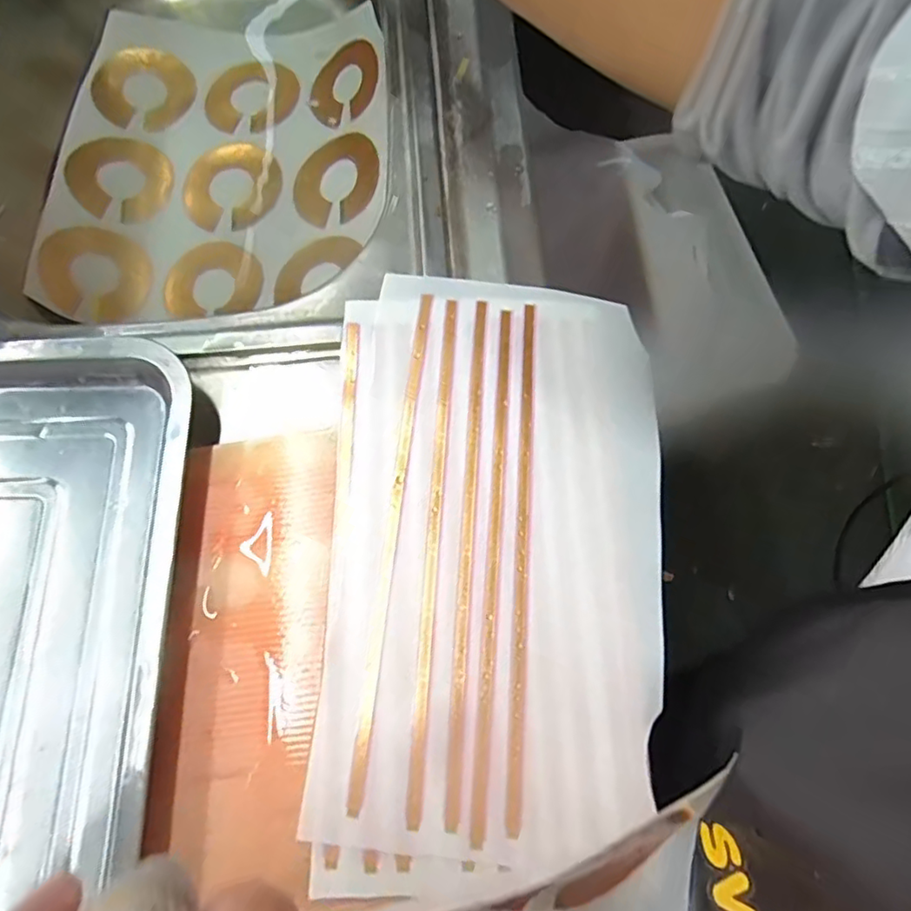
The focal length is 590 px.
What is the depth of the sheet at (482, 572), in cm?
29.8
